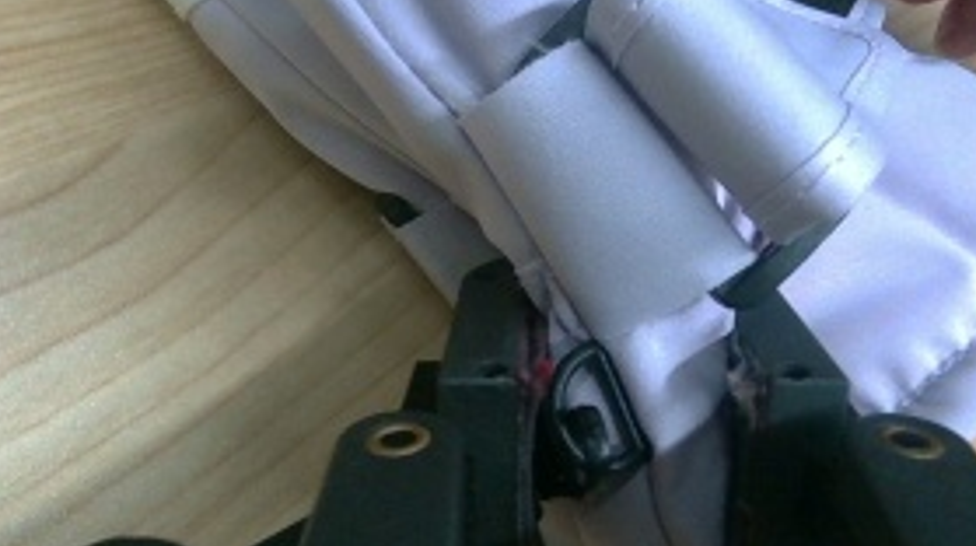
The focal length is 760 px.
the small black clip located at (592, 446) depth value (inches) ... 3.2
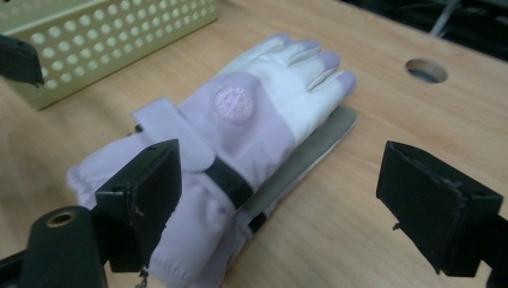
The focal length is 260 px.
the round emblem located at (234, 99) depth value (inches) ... 7.2
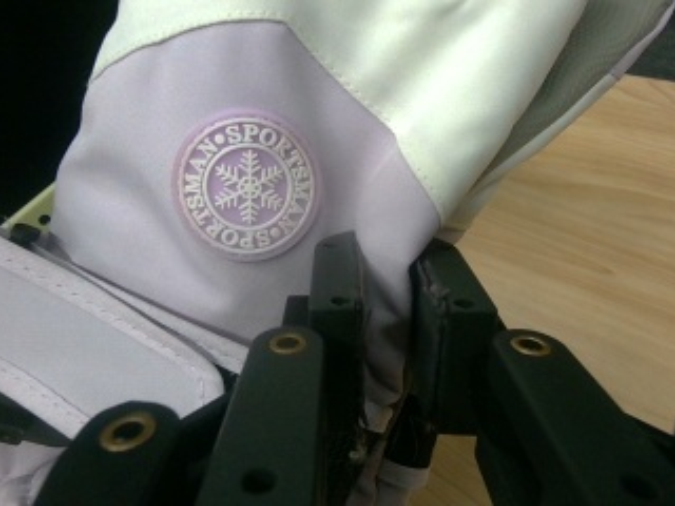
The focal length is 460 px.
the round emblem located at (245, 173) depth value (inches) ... 3.6
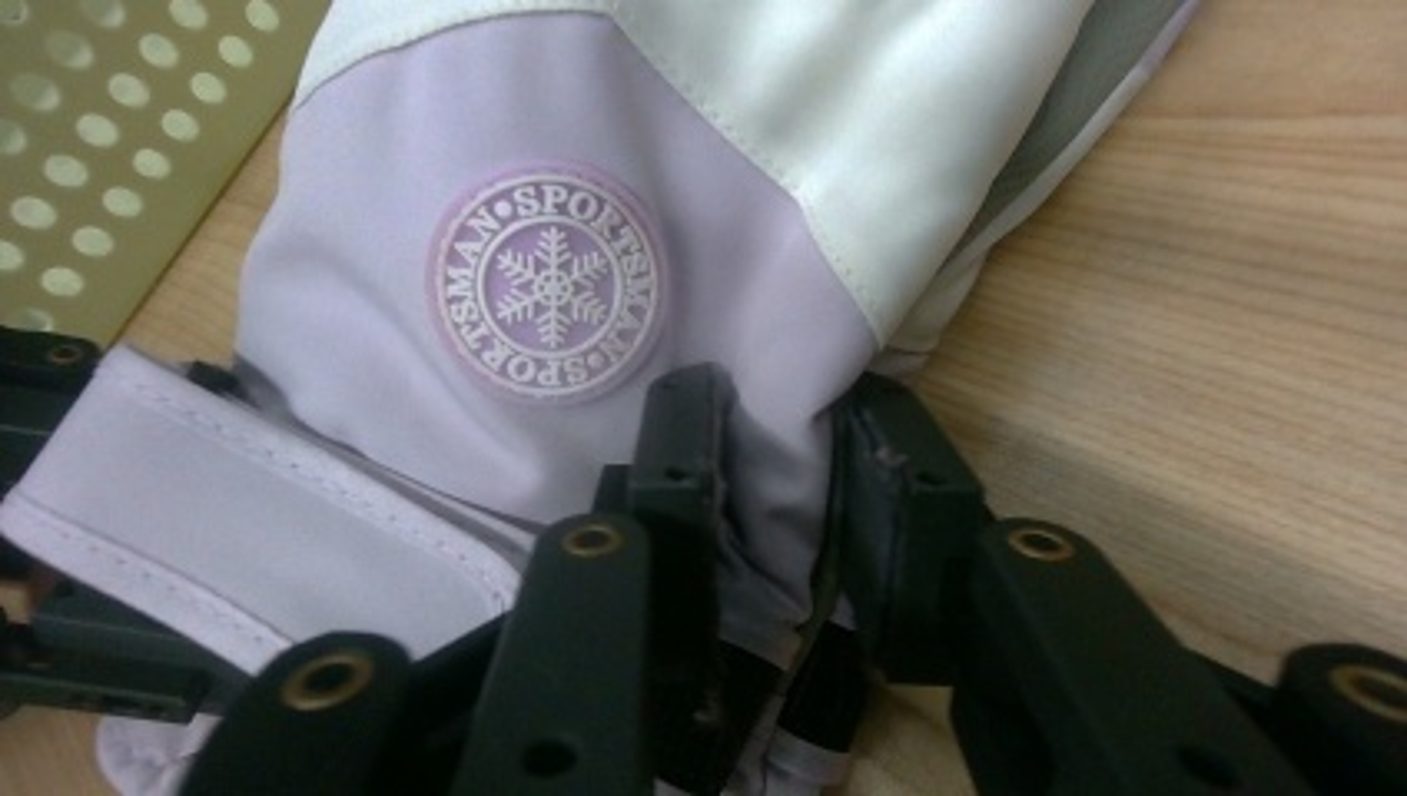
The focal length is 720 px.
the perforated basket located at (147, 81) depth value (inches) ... 8.5
